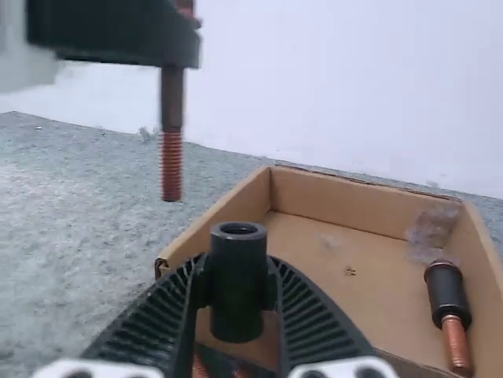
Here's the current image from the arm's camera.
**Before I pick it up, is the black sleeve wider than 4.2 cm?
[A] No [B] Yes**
A

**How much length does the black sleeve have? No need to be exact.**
4 cm

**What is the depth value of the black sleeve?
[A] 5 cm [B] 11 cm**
B

